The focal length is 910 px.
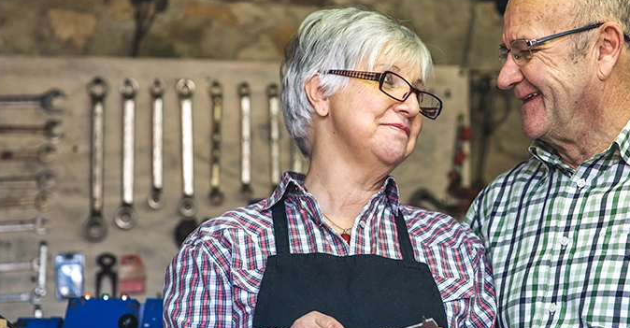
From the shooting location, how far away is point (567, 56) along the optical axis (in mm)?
2000

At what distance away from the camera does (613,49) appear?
2.00 metres

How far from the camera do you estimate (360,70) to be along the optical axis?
2.01m

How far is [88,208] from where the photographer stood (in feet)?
13.8

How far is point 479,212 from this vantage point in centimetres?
227

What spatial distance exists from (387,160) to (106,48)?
2.79 meters

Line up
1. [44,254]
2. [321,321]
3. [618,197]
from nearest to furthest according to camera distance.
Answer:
[321,321], [618,197], [44,254]

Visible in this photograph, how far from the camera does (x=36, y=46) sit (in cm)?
443

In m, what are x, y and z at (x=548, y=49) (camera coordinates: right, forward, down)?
(0.52, 2.01, -0.26)

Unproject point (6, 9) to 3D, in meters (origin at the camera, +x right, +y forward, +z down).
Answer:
(-1.46, 4.41, -0.73)

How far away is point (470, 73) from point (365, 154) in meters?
2.91

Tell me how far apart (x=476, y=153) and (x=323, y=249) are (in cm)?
295

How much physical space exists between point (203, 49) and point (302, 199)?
8.70 feet

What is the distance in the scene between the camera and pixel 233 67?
4.37m

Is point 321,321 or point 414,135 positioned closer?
point 321,321

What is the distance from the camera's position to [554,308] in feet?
6.24

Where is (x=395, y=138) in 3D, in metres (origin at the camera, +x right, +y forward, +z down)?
(0.18, 2.00, -0.06)

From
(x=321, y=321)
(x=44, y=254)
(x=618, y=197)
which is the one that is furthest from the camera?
(x=44, y=254)

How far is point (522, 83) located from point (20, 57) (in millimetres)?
2851

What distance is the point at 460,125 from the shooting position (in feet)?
14.6

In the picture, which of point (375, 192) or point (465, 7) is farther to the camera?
point (465, 7)

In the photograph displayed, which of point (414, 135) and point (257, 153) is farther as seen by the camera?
point (257, 153)

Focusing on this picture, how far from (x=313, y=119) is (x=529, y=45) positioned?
0.52m
